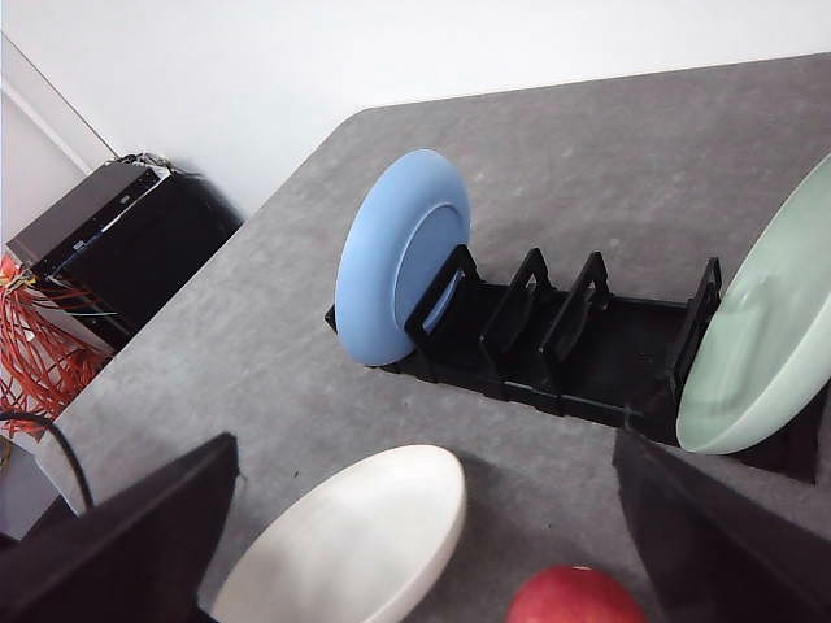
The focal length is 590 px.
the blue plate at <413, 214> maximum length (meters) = 0.183
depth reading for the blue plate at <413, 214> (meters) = 0.460
